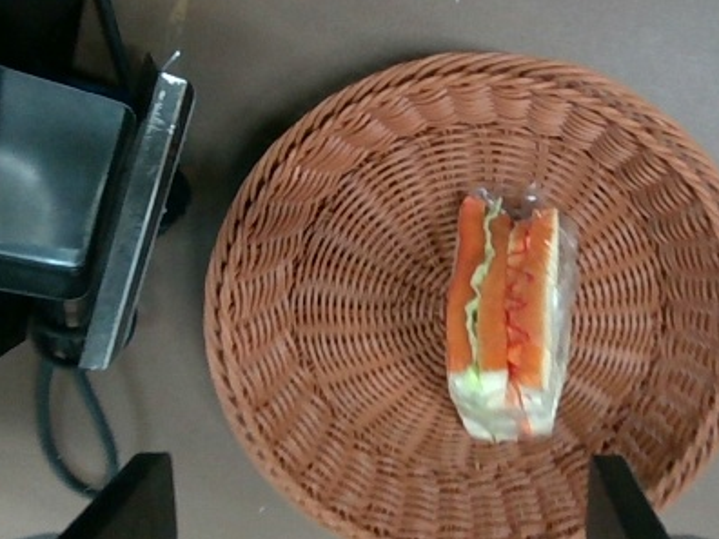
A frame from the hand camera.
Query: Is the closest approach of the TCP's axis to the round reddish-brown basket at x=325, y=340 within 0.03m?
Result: No.
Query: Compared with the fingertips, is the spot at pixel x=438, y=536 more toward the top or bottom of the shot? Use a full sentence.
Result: The spot at pixel x=438, y=536 is nearer the bottom of the shot than the fingertips.
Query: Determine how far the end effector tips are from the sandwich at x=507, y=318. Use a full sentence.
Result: Measured from the fingertips, the sandwich at x=507, y=318 is 157mm away.
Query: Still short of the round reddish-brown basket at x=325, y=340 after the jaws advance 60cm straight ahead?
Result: No.
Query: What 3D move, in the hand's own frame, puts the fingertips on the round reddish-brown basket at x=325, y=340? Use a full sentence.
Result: Measured from the fingertips in the tool frame, the round reddish-brown basket at x=325, y=340 lies 53mm left, 49mm down and 250mm forward.
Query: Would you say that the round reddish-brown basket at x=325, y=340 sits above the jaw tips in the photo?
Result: Yes.
